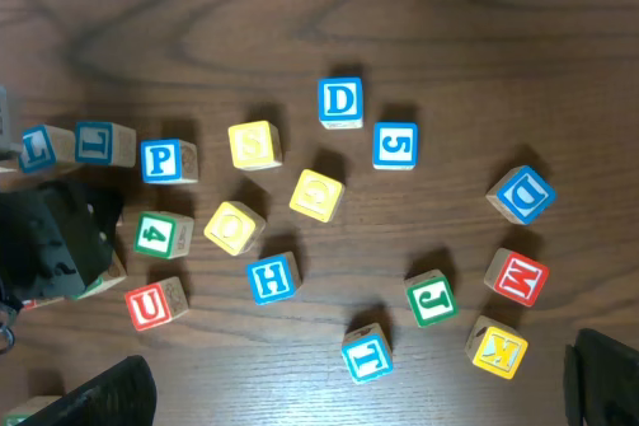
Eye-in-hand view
Should the robot shift its gripper right or left to close the space between the gripper and the block @ <522, 196>?
Answer:
Right.
Moving the yellow cube @ <319, 191> horizontally to reach the block @ <522, 196>: right or left?
Answer:
Right.
